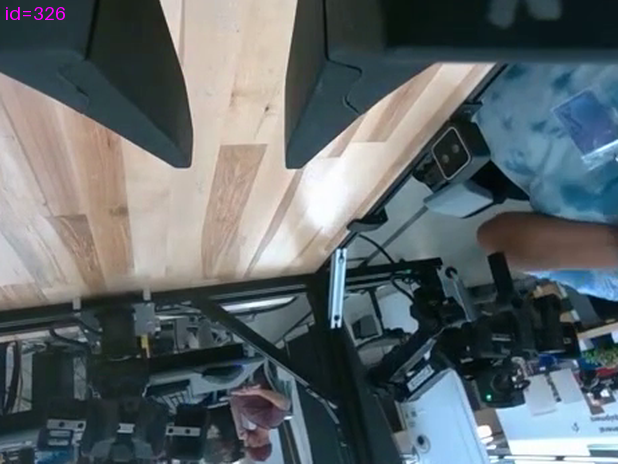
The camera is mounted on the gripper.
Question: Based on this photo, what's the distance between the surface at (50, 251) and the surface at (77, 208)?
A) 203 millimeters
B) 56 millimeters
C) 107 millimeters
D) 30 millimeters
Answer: C

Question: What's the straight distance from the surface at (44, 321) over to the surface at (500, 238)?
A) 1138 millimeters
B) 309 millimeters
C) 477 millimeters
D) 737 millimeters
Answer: D

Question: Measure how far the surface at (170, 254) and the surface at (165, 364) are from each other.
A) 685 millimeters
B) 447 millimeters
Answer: A

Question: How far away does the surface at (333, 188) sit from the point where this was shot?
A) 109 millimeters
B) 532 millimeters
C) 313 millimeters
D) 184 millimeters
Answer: B

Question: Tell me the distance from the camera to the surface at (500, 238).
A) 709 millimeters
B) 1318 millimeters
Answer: A

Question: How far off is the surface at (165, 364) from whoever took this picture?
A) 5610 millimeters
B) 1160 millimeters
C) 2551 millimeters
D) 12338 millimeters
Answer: B

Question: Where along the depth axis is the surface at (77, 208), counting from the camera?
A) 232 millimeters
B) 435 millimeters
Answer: B

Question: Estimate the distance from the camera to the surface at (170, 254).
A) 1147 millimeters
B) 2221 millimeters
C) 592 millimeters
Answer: C

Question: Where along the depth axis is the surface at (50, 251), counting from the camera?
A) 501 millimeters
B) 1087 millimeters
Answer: A

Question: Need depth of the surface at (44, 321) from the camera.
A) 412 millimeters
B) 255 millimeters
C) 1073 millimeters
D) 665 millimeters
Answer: D

